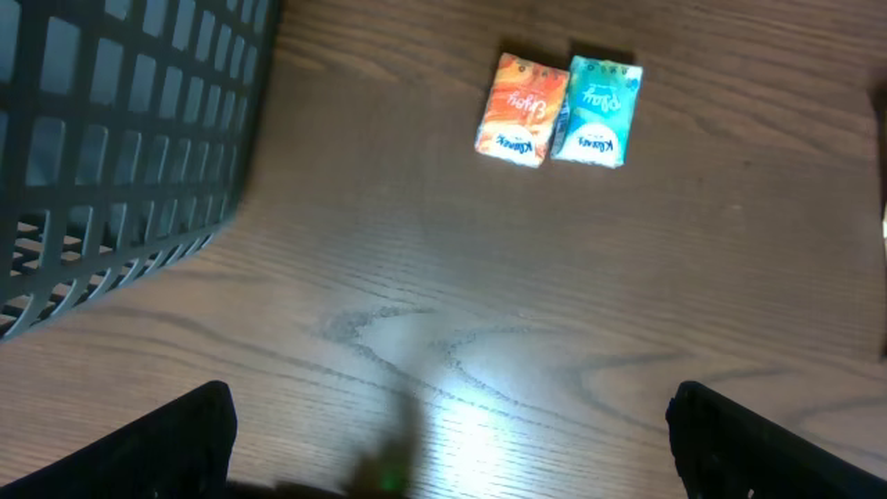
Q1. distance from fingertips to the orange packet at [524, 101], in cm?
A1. 28.6 cm.

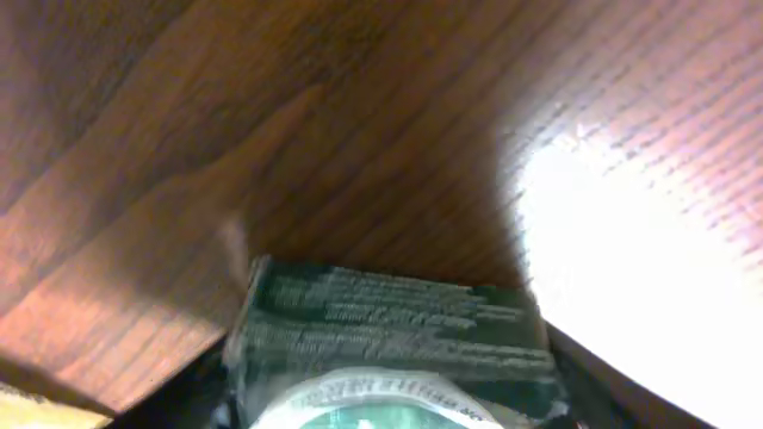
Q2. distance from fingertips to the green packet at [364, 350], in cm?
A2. 3.1 cm.

